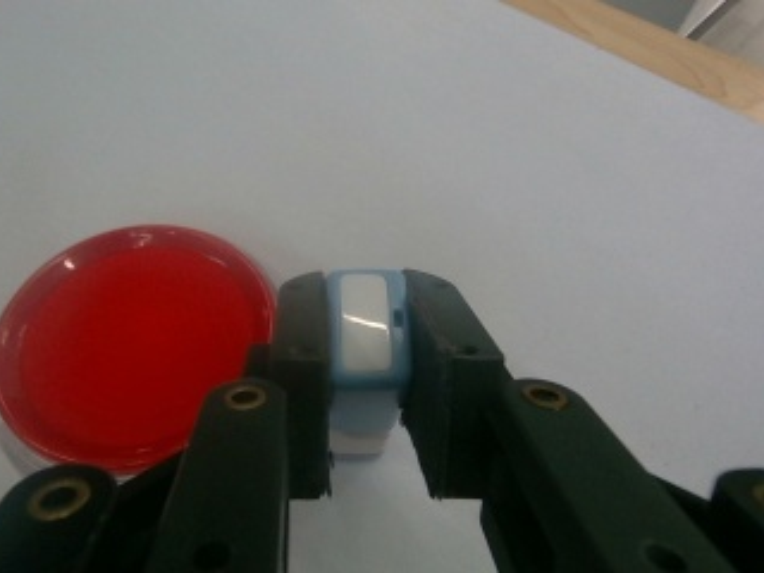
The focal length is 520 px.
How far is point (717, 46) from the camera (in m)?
1.486
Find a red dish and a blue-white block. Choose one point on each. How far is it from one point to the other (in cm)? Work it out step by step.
Red dish: at (132, 342), depth ≈ 14.1 cm
Blue-white block: at (364, 347), depth ≈ 8.9 cm
Difference in the image plane ≈ 5.8 cm
Depth difference = 14.1 − 8.9 = 5.2 cm
Total distance = √(difference in the image plane² + depth difference²) = √(5.8² + 5.2²) = 7.8 cm
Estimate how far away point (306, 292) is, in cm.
9.5
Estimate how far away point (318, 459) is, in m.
0.077
